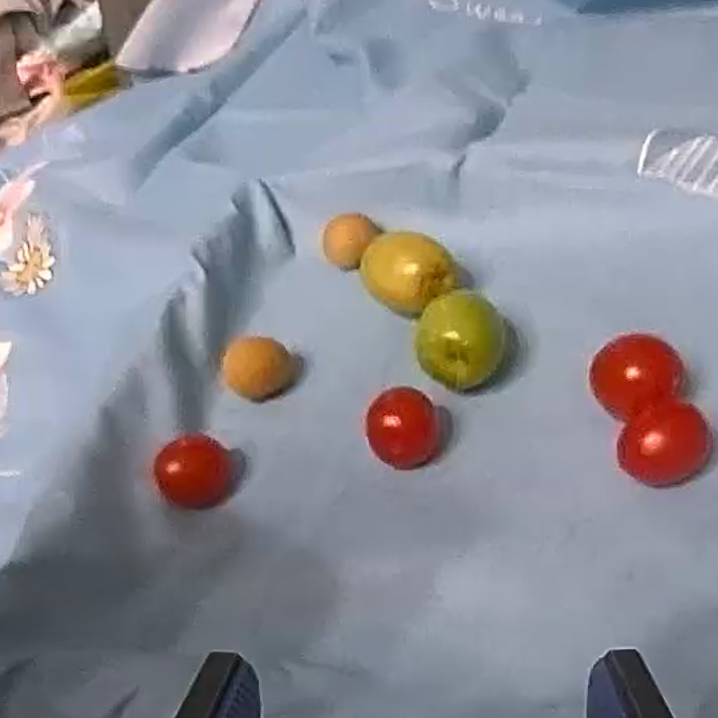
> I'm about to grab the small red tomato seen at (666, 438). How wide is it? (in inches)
roughly 1.2 inches
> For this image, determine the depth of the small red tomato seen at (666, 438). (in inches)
roughly 9.6 inches
